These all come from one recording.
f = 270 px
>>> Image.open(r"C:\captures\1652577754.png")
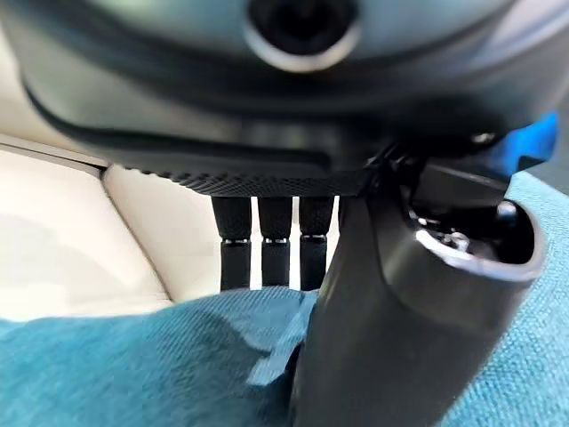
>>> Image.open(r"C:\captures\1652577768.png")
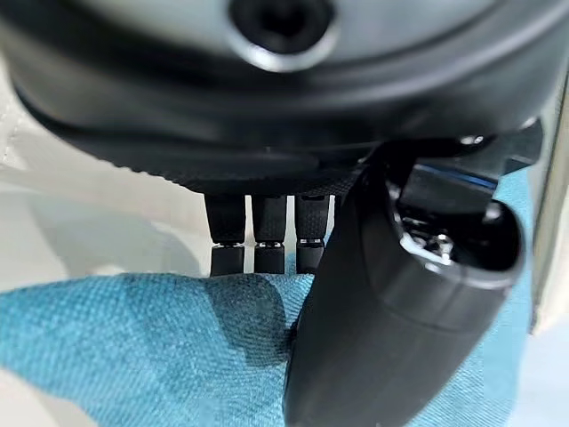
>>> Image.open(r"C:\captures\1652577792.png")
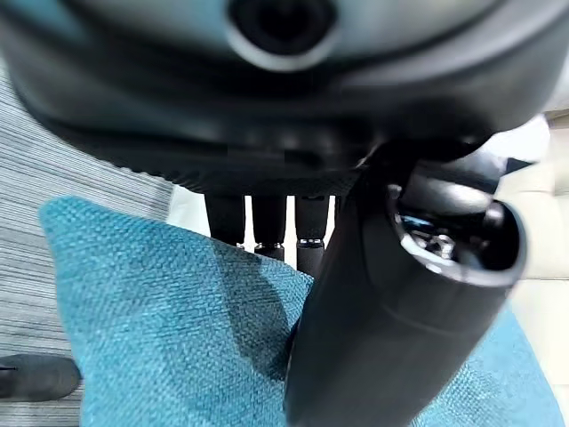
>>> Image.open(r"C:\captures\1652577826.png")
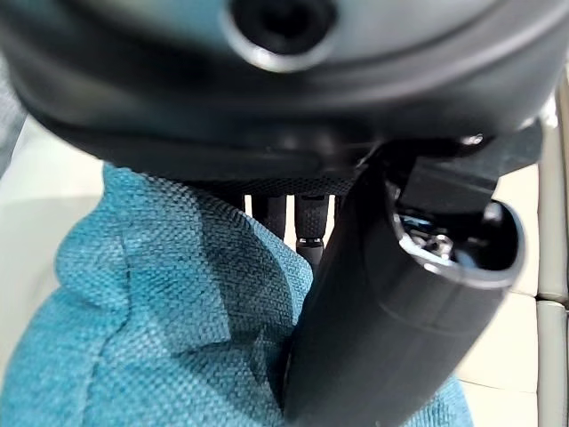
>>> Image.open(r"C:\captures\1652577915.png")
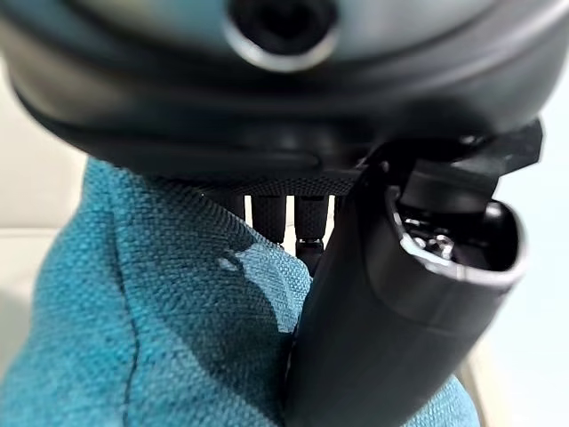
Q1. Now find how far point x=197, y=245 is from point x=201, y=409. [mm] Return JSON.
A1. {"result_mm": 39}

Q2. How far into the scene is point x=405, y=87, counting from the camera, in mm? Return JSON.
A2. {"result_mm": 47}

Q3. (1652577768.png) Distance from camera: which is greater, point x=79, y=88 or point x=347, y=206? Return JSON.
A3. {"result": "point x=347, y=206"}

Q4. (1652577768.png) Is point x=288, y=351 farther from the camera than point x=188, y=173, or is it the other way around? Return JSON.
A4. {"result": "point x=288, y=351"}

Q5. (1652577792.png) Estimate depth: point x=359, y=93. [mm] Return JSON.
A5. {"result_mm": 48}

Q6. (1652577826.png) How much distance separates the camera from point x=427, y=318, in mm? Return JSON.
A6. {"result_mm": 55}

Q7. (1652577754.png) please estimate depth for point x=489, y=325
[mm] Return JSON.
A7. {"result_mm": 57}

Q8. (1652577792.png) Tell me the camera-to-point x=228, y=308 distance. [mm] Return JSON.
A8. {"result_mm": 83}

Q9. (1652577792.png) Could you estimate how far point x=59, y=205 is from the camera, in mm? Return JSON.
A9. {"result_mm": 79}

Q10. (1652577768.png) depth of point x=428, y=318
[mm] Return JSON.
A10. {"result_mm": 55}

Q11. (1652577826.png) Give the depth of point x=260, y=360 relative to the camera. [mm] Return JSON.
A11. {"result_mm": 69}

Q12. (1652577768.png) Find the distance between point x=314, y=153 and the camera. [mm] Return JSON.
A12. {"result_mm": 59}

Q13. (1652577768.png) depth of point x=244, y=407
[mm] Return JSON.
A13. {"result_mm": 86}

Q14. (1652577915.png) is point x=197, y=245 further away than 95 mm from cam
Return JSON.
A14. {"result": false}

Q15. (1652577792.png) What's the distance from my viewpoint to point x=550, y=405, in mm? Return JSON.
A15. {"result_mm": 154}

